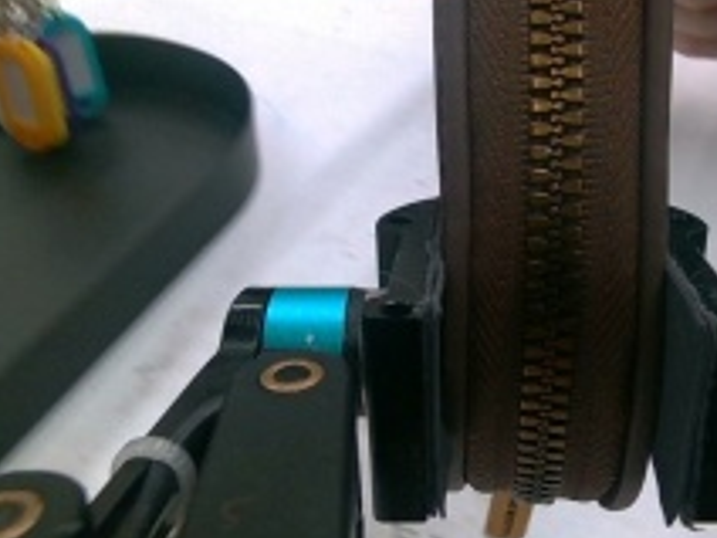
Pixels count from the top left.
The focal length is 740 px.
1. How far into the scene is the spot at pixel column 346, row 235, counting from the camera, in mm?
305
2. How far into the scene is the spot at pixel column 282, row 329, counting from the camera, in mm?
87
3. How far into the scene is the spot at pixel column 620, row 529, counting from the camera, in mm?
205
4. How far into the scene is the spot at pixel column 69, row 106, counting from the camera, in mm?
350
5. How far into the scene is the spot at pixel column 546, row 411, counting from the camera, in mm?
90
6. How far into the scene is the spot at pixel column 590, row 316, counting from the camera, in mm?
85
